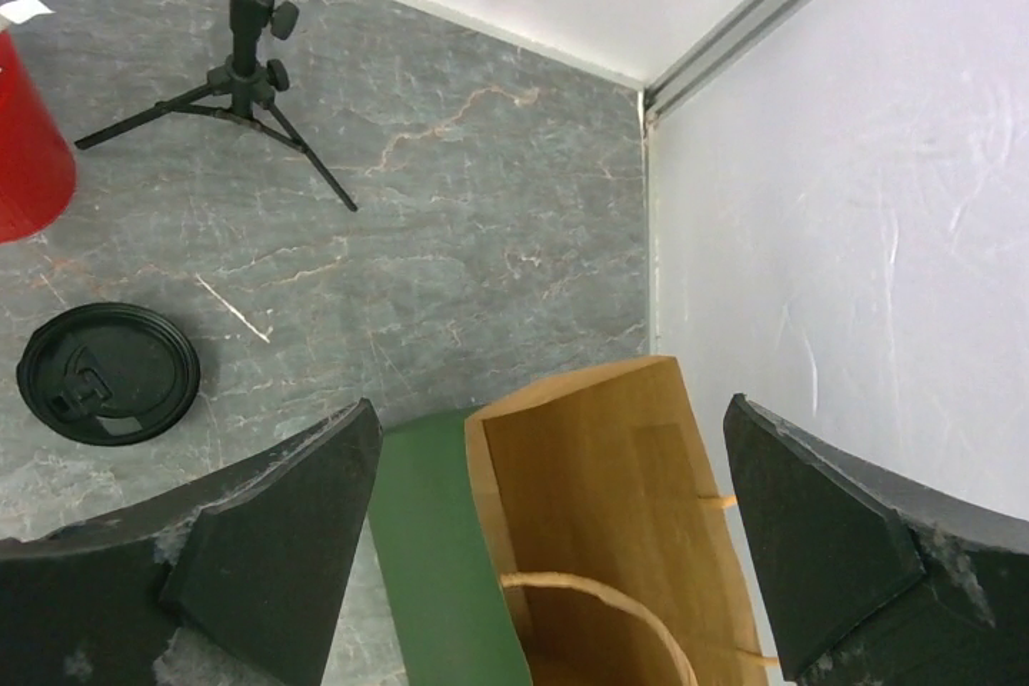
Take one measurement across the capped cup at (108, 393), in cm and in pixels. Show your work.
Actual size: about 9.1 cm
Edge pixels: (108, 303), (108, 445)
Size in pixels = 445 - 303 = 142 px
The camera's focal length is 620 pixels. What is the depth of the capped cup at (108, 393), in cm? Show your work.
Depth = focal length * actual size / size in pixels = 620 * 9.1 / 142 = 39.7 cm
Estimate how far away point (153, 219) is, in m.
0.442
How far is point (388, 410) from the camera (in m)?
0.494
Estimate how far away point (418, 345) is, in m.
0.516
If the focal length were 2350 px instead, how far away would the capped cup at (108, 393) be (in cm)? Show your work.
Depth = focal length * actual size / size in pixels = 2350 * 9.1 / 142 = 150.6 cm
